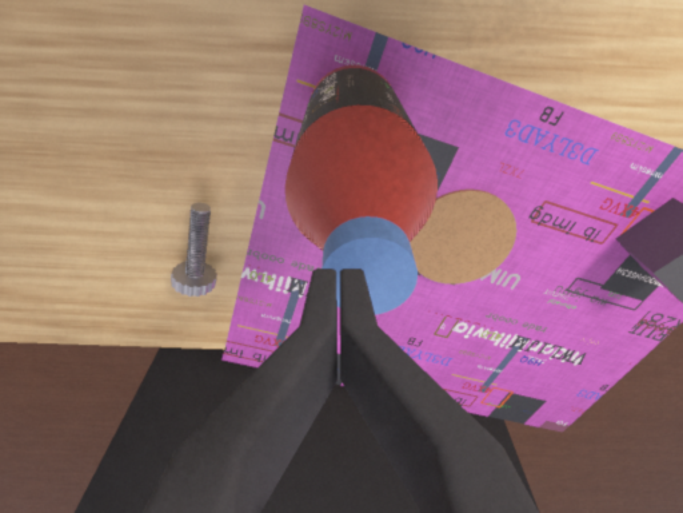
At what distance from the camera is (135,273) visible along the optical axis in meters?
0.371

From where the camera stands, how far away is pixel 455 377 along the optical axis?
17.86 inches

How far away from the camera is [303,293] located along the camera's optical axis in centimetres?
38.4

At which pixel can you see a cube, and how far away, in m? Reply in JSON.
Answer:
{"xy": [659, 245], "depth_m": 0.315}

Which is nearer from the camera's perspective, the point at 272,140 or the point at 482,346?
the point at 272,140

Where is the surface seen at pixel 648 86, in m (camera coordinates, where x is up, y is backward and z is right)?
(0.122, -0.280, 0.220)

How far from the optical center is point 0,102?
286 mm

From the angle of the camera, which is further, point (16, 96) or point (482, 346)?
point (482, 346)

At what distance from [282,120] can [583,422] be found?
2016 mm

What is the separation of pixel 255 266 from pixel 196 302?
7.8cm

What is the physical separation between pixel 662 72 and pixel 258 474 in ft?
1.176

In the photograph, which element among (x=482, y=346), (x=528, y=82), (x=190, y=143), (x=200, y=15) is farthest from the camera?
(x=482, y=346)

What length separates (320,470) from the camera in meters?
0.678

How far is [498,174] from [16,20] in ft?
1.171

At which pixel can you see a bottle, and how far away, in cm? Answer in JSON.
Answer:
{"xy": [362, 182], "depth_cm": 13.8}

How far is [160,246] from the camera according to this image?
1.164ft

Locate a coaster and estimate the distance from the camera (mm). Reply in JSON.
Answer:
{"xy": [464, 237], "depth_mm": 345}

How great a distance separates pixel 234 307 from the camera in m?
0.395

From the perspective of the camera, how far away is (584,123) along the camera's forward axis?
0.294 metres

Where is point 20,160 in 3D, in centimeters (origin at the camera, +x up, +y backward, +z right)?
(7.6, -31.0, -25.4)

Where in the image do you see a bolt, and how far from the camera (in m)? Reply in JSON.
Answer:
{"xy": [195, 270], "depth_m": 0.338}
